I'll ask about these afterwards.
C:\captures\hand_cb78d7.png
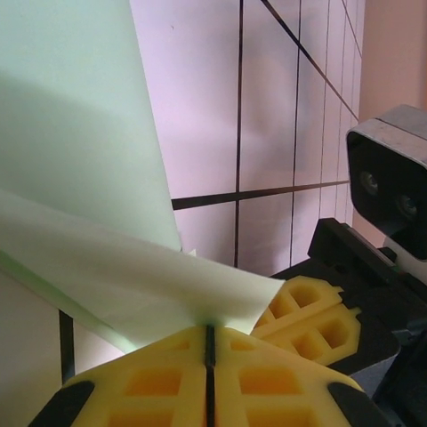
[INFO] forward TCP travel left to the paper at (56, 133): 9 mm
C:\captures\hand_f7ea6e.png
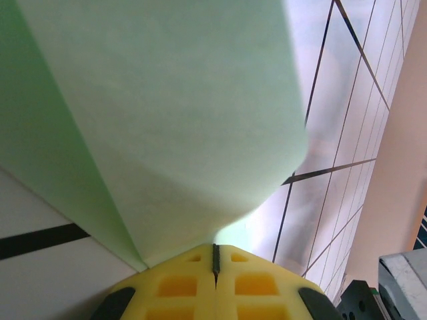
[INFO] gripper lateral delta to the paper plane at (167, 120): 13 mm to the left
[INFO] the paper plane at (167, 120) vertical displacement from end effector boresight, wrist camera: 52 mm up
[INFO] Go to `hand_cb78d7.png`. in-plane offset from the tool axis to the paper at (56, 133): 35 mm to the left / 54 mm up
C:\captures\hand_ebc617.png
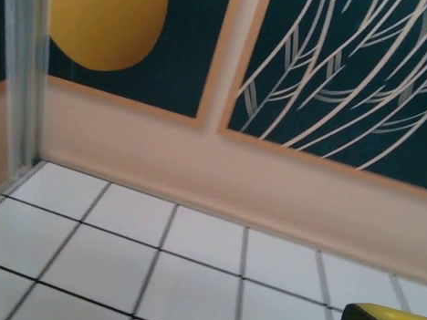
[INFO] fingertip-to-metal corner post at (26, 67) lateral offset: 176 mm to the left
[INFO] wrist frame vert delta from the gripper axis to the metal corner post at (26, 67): 6 mm up
